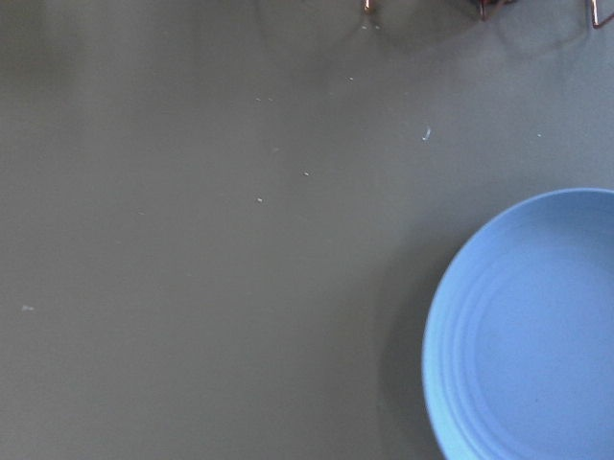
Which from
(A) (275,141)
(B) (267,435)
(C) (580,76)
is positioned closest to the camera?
(B) (267,435)

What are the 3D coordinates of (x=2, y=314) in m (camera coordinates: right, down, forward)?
(-0.200, 0.054, 0.292)

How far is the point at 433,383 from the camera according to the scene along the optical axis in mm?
279

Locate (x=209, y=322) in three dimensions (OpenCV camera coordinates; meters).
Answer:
(-0.066, 0.060, 0.300)

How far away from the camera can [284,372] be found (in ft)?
0.982

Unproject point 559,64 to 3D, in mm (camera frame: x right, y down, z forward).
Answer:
(191, -128, 337)

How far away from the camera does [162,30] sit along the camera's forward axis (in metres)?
0.321

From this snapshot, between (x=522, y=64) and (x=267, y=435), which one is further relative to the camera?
(x=522, y=64)

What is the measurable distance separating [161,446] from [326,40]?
30.3 centimetres

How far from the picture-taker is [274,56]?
0.324m

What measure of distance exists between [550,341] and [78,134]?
1.180 ft

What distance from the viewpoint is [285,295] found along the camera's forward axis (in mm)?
305

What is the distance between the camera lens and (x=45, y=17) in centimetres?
31.7

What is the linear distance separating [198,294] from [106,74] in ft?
0.554

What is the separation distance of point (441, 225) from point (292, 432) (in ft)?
0.575

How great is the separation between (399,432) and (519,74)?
27.4 centimetres

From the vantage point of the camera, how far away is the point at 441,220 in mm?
319

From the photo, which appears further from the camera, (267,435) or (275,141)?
(275,141)

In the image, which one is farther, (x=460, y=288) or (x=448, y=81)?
(x=448, y=81)

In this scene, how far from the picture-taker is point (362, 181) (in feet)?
1.042

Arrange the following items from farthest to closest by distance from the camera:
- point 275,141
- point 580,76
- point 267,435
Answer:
point 580,76 > point 275,141 > point 267,435

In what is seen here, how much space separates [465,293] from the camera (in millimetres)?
300

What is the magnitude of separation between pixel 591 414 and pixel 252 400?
0.234 metres
